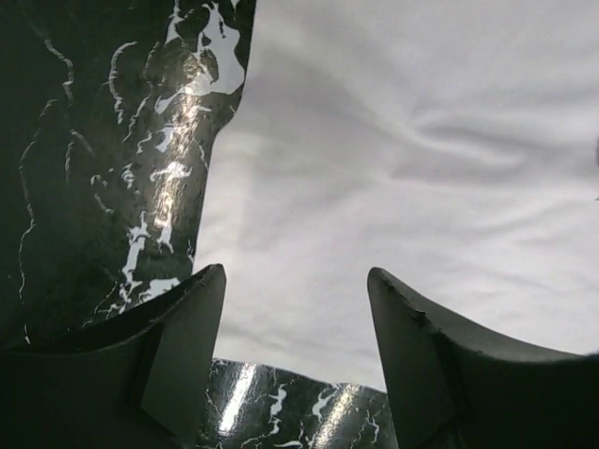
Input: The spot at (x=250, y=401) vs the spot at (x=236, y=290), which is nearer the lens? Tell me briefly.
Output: Going with the spot at (x=236, y=290).
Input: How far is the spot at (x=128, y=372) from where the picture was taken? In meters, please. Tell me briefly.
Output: 0.071 metres.
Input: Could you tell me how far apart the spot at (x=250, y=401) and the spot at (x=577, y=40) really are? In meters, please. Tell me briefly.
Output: It comes to 0.305 metres.
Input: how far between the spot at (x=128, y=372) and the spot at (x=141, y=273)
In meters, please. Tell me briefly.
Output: That's roughly 0.169 metres.
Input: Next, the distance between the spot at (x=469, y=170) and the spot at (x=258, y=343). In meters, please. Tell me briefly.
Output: About 0.175 metres.
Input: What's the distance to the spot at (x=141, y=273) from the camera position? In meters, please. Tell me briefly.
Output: Maybe 0.228 metres.
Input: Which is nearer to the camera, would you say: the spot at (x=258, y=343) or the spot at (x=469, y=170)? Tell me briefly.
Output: Looks like the spot at (x=469, y=170).
